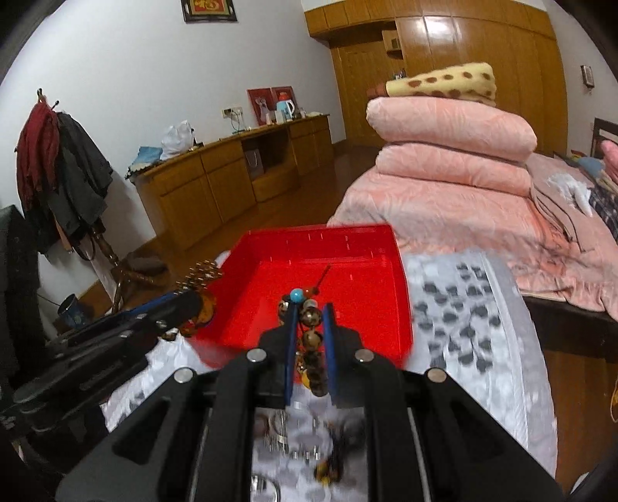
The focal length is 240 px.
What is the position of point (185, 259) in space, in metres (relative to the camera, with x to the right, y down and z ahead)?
(-0.866, 0.040, 1.488)

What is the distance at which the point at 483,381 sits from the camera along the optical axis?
0.177 m

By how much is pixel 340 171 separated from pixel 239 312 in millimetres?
2350

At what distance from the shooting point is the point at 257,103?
2152mm

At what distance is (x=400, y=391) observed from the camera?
2.25 inches

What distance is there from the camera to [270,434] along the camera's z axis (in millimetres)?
184

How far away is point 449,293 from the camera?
29.2 cm

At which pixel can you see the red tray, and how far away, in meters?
[367,293], 0.332 meters

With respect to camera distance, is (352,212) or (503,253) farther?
(352,212)

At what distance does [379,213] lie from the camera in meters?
0.715

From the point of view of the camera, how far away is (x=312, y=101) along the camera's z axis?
9.328ft

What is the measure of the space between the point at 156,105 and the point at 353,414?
7.148 feet

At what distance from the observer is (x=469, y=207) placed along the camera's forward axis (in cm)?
60.0

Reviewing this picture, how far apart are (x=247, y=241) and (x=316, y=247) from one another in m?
0.119

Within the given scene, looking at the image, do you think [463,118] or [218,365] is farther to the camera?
[463,118]

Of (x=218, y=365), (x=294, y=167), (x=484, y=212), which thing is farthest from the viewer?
(x=294, y=167)

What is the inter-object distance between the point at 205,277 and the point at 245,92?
2.557m

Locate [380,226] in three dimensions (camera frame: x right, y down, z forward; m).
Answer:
(0.107, -0.042, 0.350)
